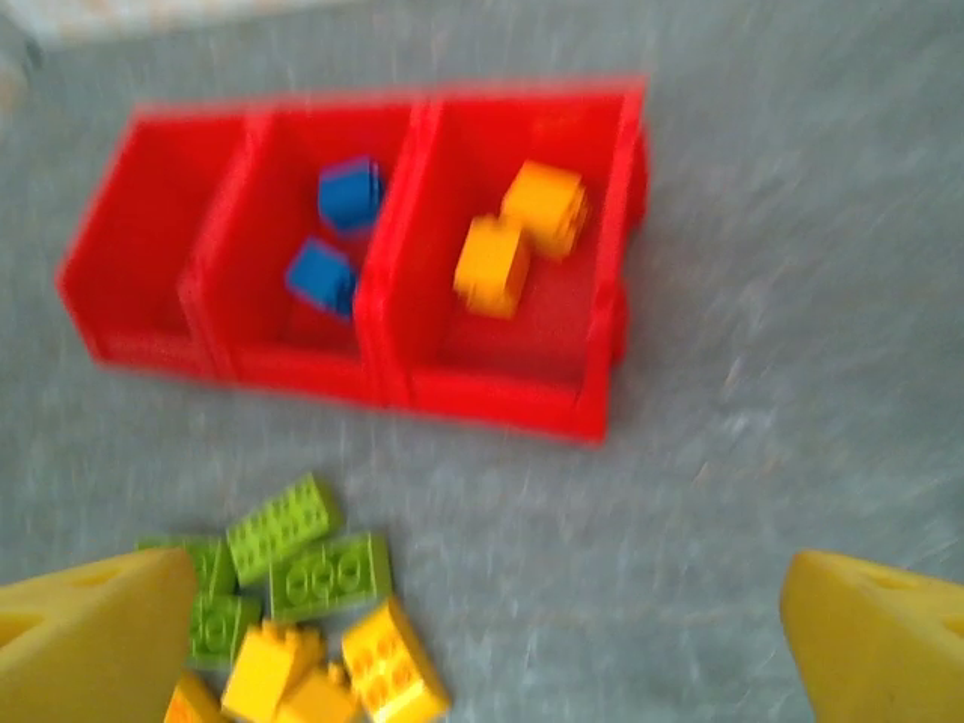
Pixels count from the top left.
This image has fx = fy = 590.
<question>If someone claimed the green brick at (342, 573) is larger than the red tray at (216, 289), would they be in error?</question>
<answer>yes</answer>
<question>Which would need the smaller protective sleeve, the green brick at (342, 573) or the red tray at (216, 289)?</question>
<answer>the green brick</answer>
